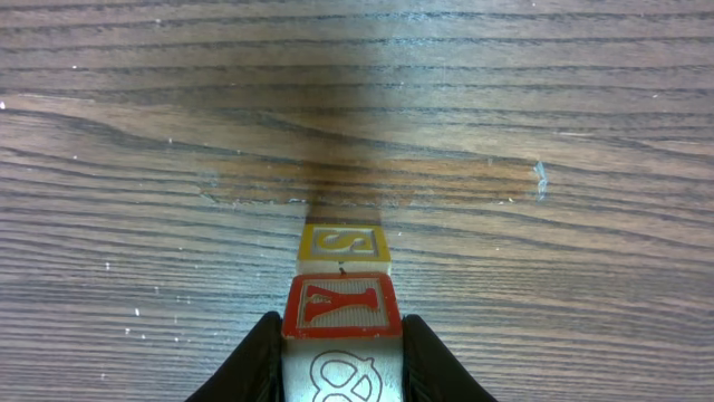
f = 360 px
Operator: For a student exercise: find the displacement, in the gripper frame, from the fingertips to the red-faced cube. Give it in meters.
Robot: left 0.003; up 0.009; forward 0.000
